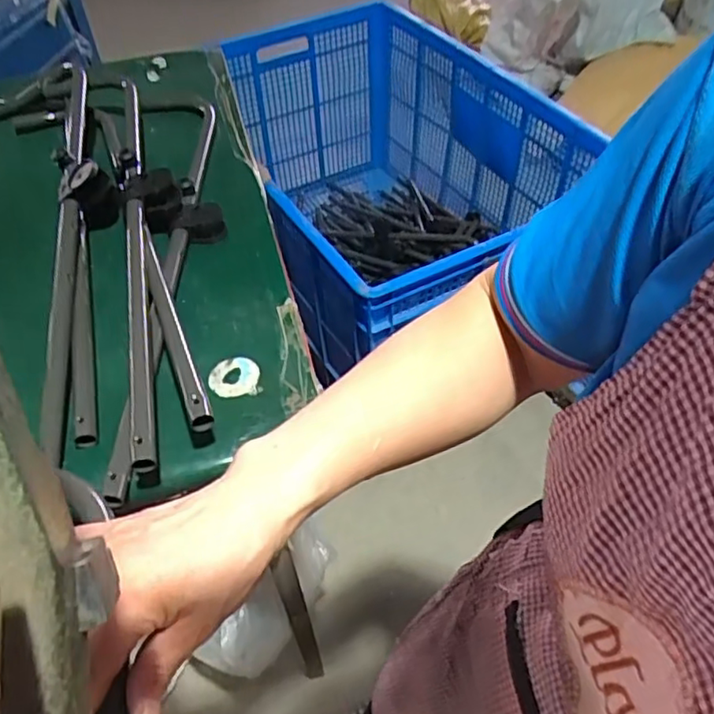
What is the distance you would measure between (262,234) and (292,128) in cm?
151.8

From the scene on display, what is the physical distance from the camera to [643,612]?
0.805 feet

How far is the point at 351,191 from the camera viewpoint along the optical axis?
7.496 feet

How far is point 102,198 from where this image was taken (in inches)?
27.95

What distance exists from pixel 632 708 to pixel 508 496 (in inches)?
44.39

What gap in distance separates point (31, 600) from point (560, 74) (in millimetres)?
2549

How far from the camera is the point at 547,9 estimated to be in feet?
6.762

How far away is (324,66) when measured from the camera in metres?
2.048

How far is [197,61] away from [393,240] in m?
0.788

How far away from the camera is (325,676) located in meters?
1.156

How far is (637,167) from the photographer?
279mm

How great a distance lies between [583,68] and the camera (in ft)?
7.691

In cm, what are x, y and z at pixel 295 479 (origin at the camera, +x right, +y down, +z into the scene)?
(-3.3, 6.6, 33.9)

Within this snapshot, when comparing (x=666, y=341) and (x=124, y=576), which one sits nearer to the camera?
(x=666, y=341)

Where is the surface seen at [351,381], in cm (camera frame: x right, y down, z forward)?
(-0.4, 1.5, 38.9)

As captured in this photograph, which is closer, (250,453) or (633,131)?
(633,131)

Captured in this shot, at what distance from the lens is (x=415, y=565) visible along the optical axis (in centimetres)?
132.6

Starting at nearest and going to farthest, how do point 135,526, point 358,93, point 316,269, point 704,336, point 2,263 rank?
point 704,336 < point 135,526 < point 2,263 < point 316,269 < point 358,93

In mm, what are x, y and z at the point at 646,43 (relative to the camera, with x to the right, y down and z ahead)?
(1053, -1139, 2293)

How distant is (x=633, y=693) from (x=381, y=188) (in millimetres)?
2159

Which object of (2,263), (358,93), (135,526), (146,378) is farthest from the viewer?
(358,93)

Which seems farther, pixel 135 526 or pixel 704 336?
pixel 135 526

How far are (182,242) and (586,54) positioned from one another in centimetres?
211.8
